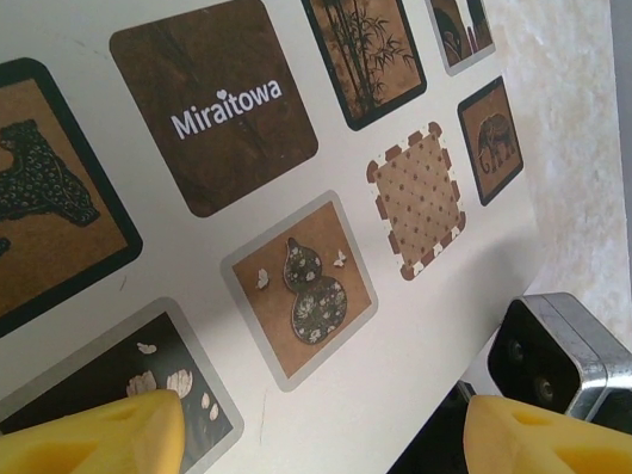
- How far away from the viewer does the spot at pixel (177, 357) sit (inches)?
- Approximately 3.9 inches
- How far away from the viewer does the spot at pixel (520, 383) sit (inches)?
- Approximately 6.7 inches
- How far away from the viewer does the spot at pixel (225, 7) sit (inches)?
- Approximately 4.3 inches
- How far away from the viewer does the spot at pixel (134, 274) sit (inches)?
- Approximately 3.6 inches
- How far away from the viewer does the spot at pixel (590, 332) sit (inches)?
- Approximately 6.3 inches
